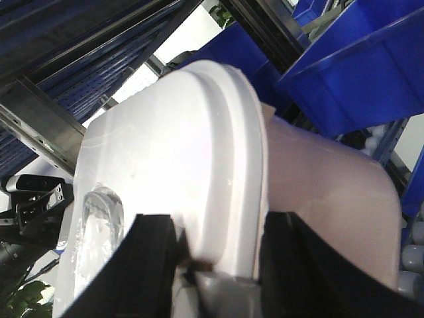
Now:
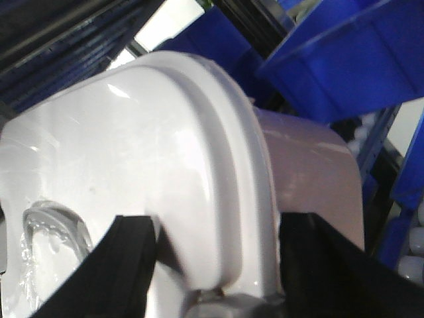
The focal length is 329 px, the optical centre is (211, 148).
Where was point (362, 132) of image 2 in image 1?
[372, 142]
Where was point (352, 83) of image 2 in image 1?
[364, 97]
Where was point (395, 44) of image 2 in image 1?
[404, 62]
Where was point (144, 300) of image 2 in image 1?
on the gripper
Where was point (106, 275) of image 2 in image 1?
on the gripper
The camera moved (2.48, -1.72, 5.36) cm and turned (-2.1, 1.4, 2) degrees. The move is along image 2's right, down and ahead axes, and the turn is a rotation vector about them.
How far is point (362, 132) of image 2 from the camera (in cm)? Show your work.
Match in image 1: (372, 142)
Lens distortion: small
Corrected for the turn = (372, 142) rotated by (2.1, -1.4, -2) degrees = (362, 125)
Disparity in y = 125 - 132 = -7 px, too small to triangulate
Depth ~ 66.0 cm
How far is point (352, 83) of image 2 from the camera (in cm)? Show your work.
Match in image 1: (364, 97)
Lens distortion: small
Corrected for the turn = (364, 97) rotated by (2.1, -1.4, -2) degrees = (353, 80)
Disparity in y = 80 - 83 = -3 px, too small to triangulate
Depth ~ 56.3 cm
